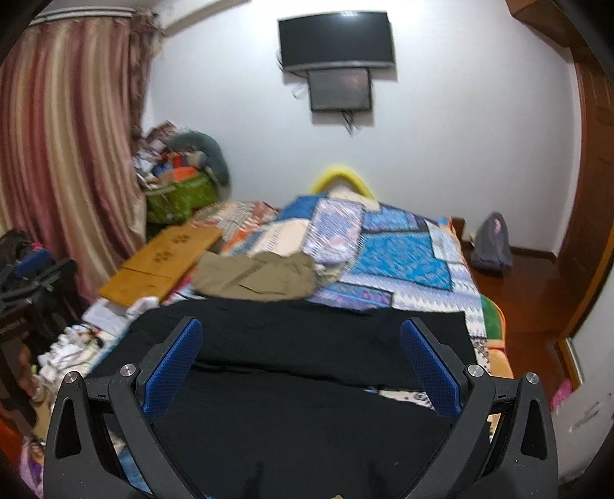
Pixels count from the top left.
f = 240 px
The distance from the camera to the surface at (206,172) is 65.5 inches.
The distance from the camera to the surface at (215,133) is 63.2 inches.
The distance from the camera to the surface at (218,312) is 18.0 inches.
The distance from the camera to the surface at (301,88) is 50.9 inches.
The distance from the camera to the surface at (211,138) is 60.4 inches.
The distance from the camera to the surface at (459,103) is 40.4 inches.
